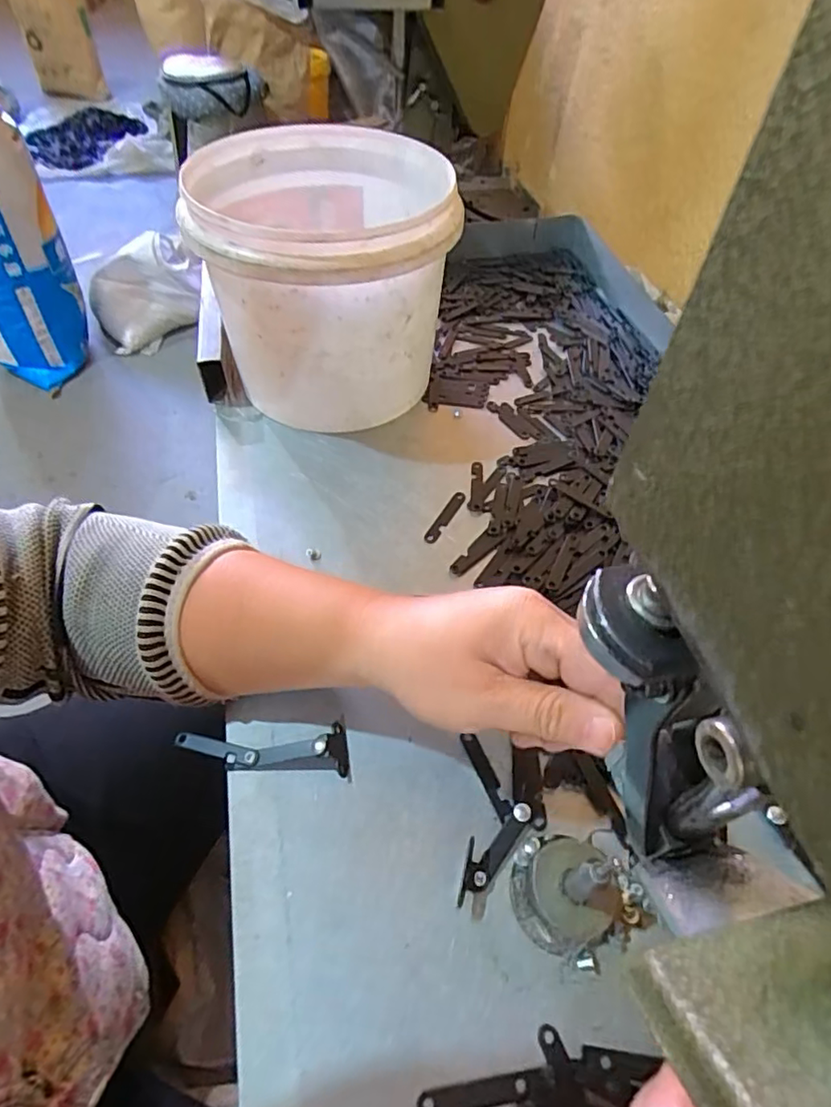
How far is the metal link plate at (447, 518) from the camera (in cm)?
41.3
